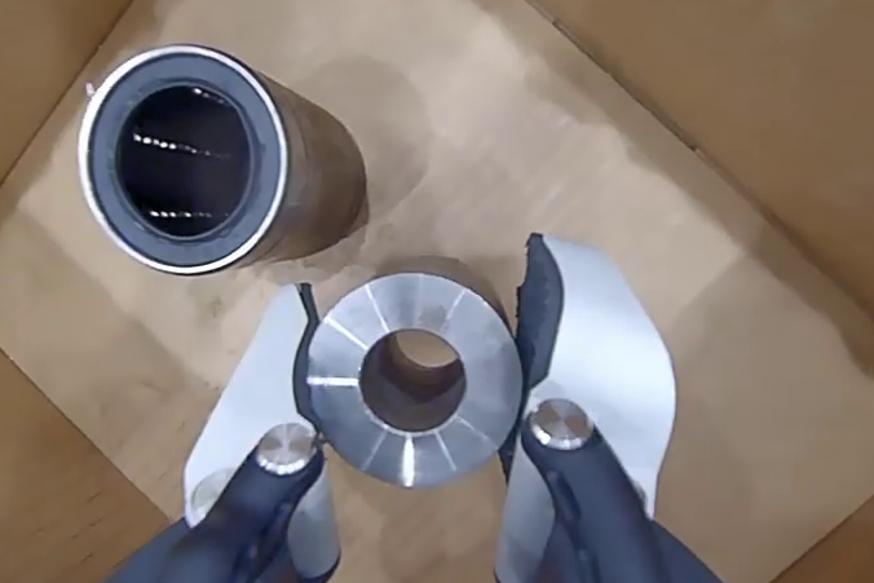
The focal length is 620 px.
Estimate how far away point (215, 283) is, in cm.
21.2
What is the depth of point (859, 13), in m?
0.08
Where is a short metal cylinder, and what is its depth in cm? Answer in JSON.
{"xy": [208, 166], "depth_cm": 16.8}
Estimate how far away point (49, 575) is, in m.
0.17
